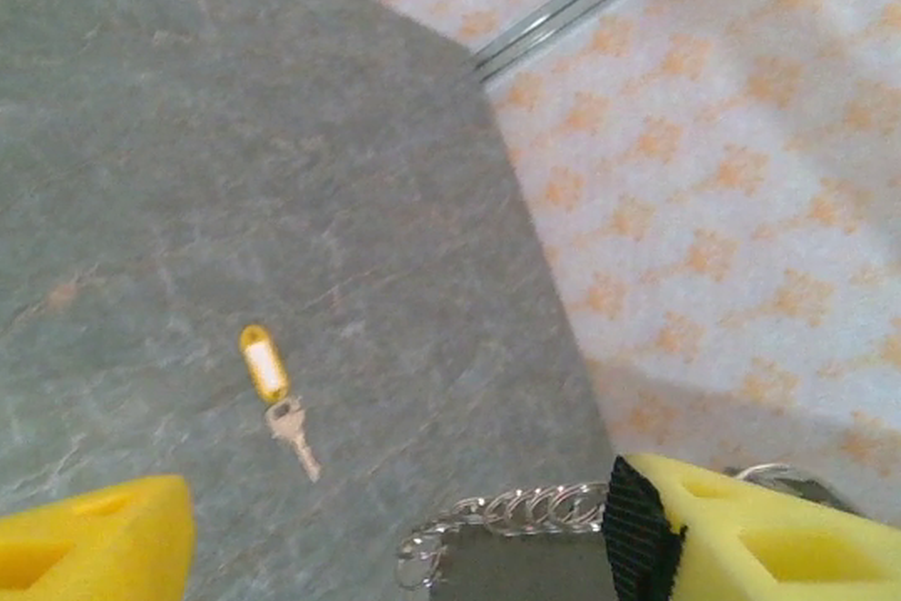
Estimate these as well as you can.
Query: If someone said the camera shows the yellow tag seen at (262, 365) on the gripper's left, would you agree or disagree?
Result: Agree
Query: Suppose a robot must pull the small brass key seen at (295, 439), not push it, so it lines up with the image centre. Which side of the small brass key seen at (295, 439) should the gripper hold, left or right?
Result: Right
